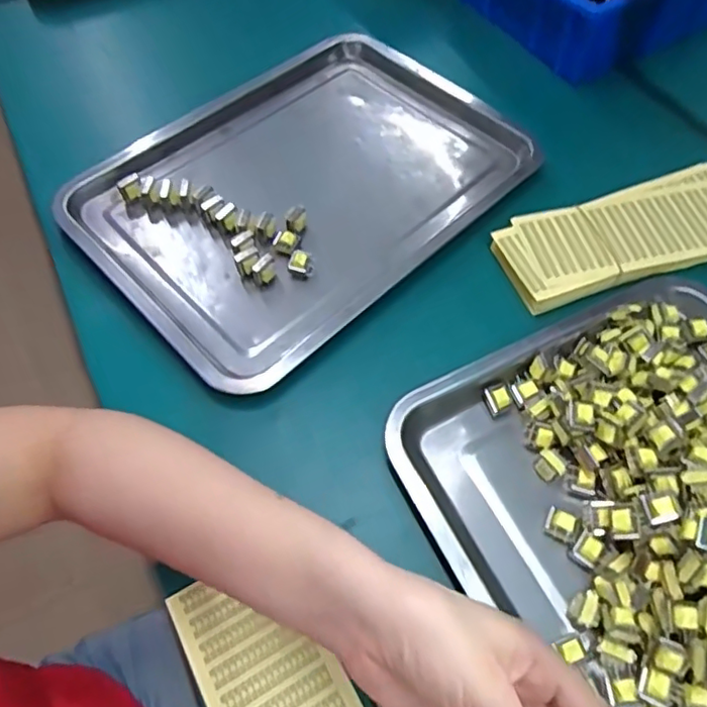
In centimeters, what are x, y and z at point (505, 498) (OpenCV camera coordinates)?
(10.2, 9.7, 41.2)

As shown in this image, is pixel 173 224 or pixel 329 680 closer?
pixel 329 680

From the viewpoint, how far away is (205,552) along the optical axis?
30.8cm

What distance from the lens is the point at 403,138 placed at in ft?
1.920

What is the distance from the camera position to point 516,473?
16.59 inches

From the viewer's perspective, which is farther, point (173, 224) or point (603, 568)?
point (173, 224)

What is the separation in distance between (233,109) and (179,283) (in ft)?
0.716

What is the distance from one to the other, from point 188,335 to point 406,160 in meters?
0.269

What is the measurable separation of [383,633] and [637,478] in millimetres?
206

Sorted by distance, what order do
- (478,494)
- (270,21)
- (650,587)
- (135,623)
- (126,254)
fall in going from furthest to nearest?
(270,21) > (135,623) > (126,254) > (478,494) > (650,587)

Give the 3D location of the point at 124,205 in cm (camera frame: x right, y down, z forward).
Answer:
(-20.4, -13.3, 53.8)

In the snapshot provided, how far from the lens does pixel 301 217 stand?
1.686ft

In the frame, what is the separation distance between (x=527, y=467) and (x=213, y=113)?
1.438 feet

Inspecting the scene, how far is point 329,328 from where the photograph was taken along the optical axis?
0.462m

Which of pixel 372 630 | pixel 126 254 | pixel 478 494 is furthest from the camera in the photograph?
pixel 126 254

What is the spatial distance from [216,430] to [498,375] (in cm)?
20.9

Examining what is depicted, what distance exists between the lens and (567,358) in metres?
0.448

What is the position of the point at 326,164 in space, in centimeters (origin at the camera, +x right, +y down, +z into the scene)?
(-2.6, -18.6, 58.6)

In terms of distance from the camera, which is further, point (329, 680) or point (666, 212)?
point (666, 212)

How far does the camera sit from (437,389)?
436mm

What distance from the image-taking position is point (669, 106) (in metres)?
0.823

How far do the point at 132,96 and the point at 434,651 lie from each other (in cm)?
90.4

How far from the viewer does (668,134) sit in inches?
33.39
